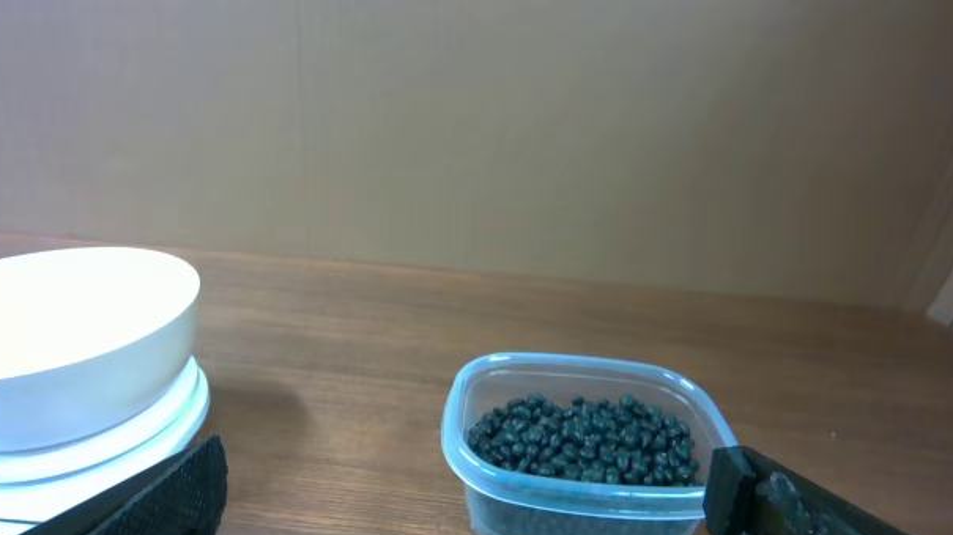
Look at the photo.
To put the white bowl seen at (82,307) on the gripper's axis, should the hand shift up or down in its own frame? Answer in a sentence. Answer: It's down in the gripper's frame.
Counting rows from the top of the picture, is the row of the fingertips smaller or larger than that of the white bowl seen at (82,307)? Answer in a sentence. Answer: The row number is larger for the fingertips.
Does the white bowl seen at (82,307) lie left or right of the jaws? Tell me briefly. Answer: Left, no doubt.
